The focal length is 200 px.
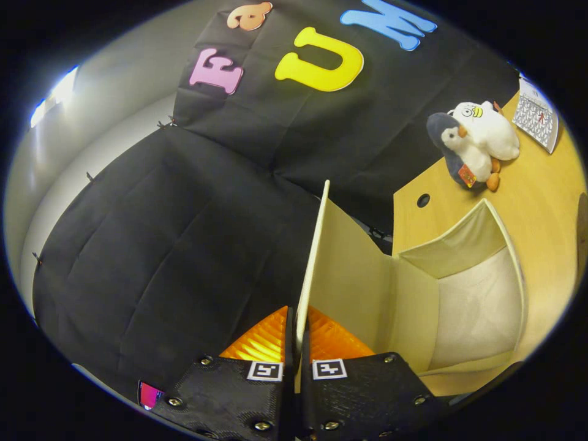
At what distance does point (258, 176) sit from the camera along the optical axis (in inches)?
38.86

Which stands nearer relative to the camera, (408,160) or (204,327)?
(204,327)

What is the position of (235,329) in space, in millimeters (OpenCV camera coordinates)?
(-230, 480, 649)

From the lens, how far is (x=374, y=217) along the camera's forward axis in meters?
1.045

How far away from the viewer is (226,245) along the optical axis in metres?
0.804

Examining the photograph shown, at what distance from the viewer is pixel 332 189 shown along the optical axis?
1.012m

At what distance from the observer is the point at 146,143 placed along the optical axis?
0.876 m

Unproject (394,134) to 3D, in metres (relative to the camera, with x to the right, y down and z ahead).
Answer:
(0.402, -0.403, 0.668)

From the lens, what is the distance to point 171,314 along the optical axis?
1.921 feet

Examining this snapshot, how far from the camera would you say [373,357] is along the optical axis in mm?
62

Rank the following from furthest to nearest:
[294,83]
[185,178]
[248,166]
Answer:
[248,166] → [185,178] → [294,83]

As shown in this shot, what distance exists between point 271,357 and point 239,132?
1082mm

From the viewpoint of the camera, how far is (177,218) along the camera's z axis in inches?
30.54

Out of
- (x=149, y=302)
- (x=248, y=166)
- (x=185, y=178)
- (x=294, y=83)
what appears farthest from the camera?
(x=248, y=166)

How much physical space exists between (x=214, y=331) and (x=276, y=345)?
0.738 meters

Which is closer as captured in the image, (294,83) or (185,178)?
(294,83)

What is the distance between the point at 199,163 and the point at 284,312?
3.345 feet

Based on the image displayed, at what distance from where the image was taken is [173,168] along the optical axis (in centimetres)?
86.8

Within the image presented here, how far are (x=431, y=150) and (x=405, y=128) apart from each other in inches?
6.11

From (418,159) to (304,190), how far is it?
589 mm

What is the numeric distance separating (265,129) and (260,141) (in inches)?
3.33

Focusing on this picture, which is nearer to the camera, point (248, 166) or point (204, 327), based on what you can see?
point (204, 327)

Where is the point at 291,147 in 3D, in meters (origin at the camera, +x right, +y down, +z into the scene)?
(-0.011, -0.403, 0.908)
